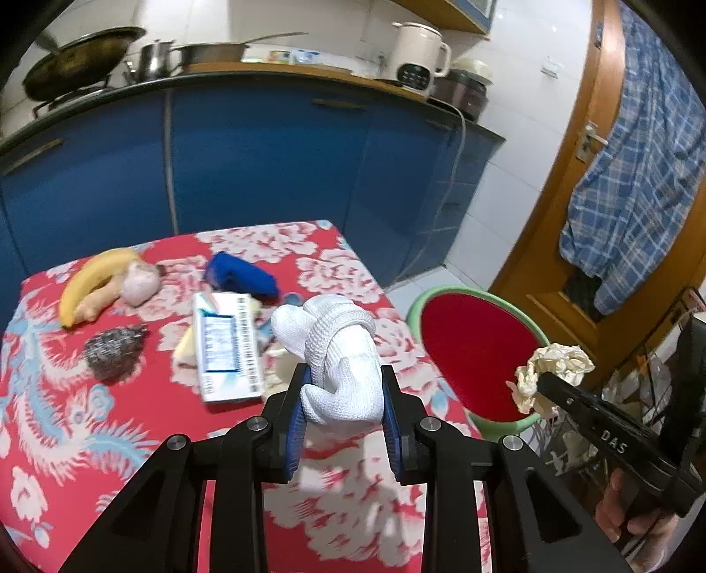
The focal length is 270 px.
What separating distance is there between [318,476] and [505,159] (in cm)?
132.9

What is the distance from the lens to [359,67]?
85.1cm

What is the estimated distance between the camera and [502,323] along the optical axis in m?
0.416

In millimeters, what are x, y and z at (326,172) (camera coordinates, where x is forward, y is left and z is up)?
(616, 51, 317)

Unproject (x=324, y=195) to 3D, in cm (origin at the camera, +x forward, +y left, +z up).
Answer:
(66.1, 5.9, 27.3)

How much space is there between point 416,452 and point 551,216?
1.181m

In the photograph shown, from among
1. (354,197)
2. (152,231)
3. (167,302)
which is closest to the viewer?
(167,302)

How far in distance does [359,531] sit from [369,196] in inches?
30.69

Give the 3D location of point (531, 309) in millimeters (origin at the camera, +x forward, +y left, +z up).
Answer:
(1053, -850, -37)

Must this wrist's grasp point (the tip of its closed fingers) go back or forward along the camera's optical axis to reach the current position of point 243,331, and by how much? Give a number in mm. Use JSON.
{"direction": "forward", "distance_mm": 80}

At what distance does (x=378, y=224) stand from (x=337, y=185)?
0.827ft

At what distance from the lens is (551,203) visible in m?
0.821

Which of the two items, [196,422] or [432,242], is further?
[432,242]

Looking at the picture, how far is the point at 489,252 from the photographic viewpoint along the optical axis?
3.976 ft

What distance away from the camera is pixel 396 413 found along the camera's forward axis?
0.086 meters

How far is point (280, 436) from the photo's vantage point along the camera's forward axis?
7.4 centimetres

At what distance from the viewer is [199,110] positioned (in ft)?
1.127

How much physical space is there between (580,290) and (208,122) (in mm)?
1368

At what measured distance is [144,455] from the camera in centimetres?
14.4

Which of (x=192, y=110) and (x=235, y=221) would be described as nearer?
(x=192, y=110)

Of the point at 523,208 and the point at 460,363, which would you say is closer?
the point at 460,363

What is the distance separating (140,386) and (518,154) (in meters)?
1.389

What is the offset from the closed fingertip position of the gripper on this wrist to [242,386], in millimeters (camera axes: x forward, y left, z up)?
(58, 79, -30)

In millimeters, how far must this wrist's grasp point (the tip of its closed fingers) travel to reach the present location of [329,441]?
100

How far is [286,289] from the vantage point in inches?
12.23

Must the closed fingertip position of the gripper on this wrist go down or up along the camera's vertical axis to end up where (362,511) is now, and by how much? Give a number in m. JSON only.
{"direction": "down", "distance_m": 0.119}

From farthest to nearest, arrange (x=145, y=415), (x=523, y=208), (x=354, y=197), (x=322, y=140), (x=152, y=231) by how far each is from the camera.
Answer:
(x=523, y=208) → (x=354, y=197) → (x=322, y=140) → (x=152, y=231) → (x=145, y=415)
